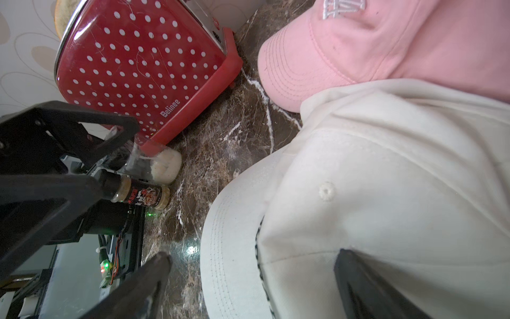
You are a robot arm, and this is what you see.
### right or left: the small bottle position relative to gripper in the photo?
left

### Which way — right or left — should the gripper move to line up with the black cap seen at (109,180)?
left

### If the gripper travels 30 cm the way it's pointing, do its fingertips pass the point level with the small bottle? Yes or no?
yes

